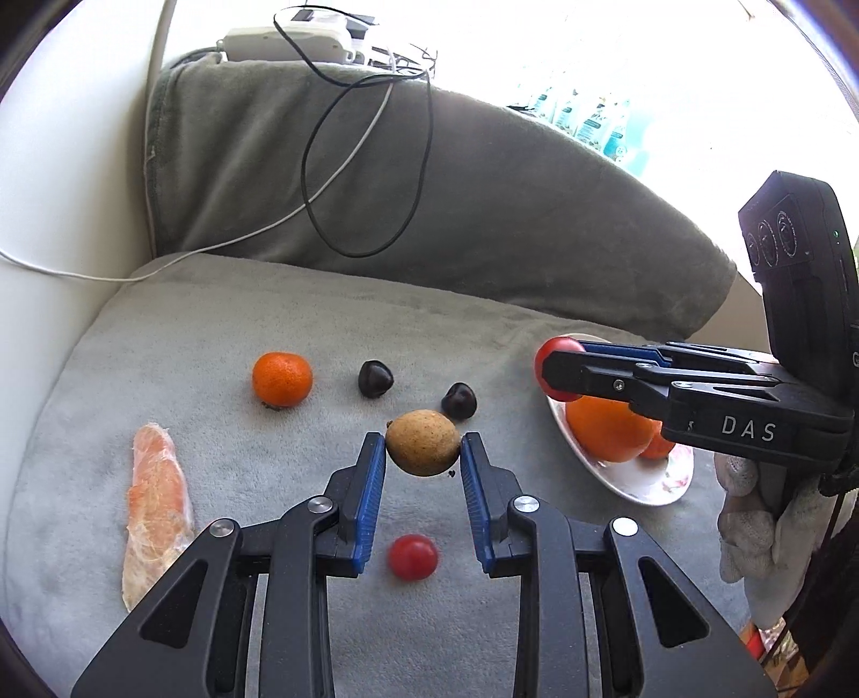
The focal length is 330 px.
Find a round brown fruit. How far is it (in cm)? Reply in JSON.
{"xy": [422, 440], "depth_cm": 11.4}
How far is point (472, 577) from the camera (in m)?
0.144
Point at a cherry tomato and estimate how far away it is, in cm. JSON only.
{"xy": [413, 555], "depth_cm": 13.4}
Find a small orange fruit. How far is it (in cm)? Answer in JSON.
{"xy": [282, 379], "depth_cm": 17.2}
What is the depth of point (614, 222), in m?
0.306
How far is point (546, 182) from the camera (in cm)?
27.2
